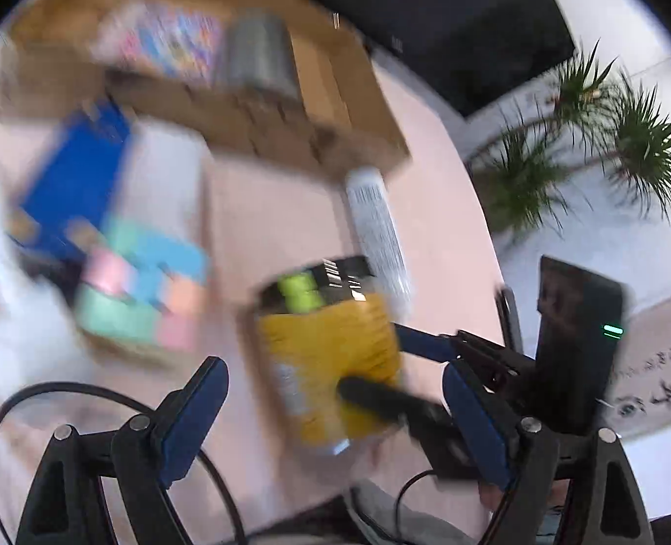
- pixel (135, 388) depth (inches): 5.4
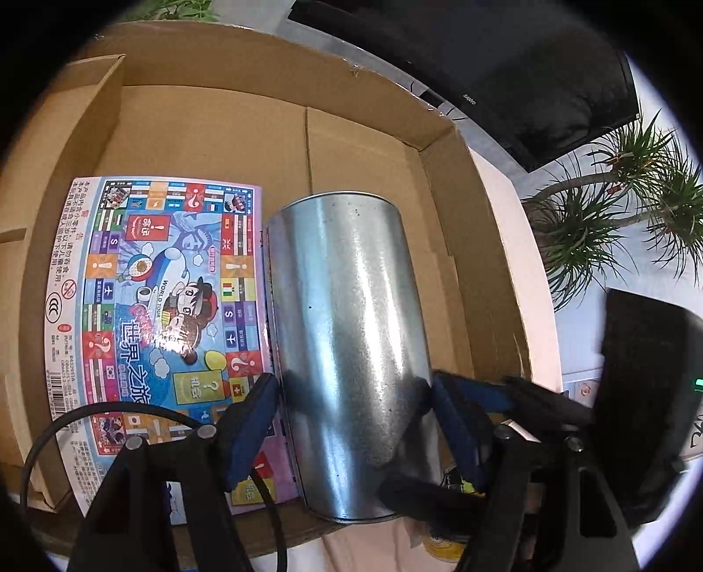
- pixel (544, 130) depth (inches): 24.4
